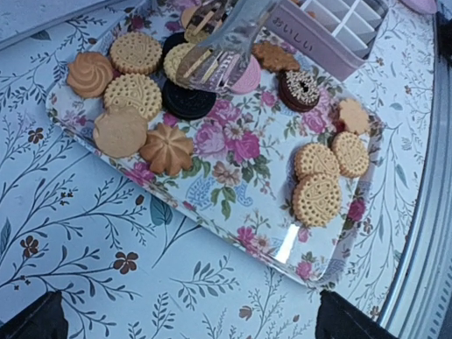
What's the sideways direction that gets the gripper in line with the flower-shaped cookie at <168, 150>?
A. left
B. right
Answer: A
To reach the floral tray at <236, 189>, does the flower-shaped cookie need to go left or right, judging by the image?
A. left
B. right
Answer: B
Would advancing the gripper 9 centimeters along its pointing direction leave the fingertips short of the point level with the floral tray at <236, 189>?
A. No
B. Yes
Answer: B
